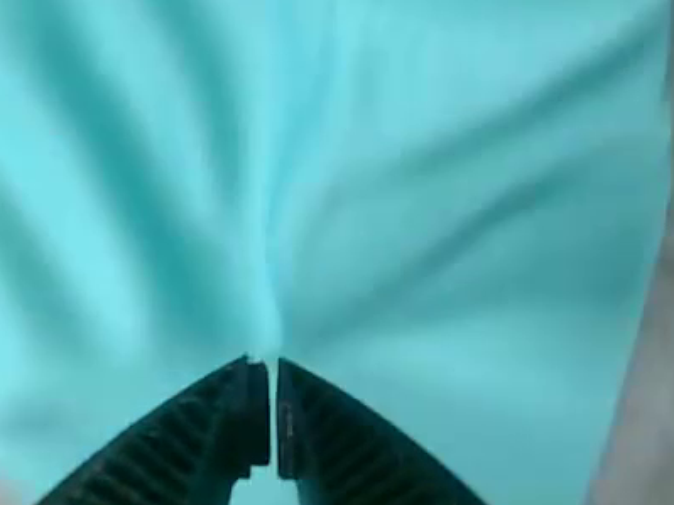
Q: what depth is the point at (595, 455) at
A rough figure will do.
A: 15 cm
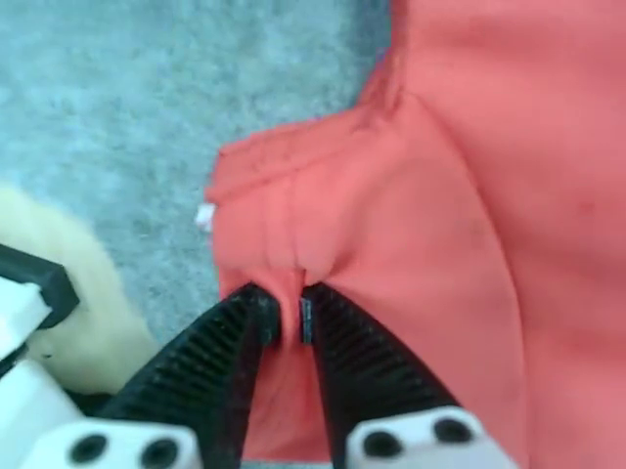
Q: what depth is the point at (261, 347) at
A rough figure will do.
A: 12 cm
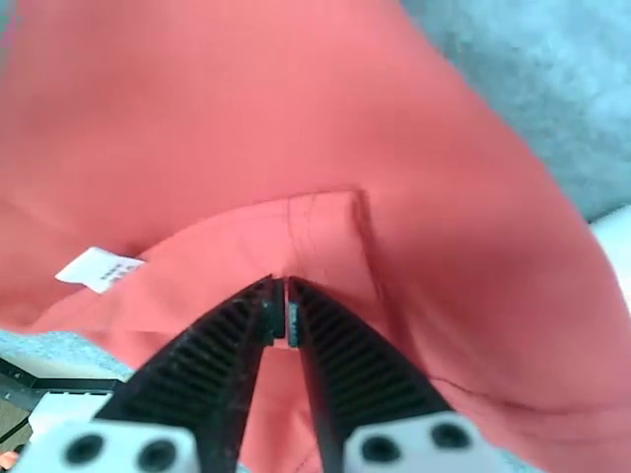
Q: what depth is the point at (455, 218) at
A rough figure will do.
A: 11 cm
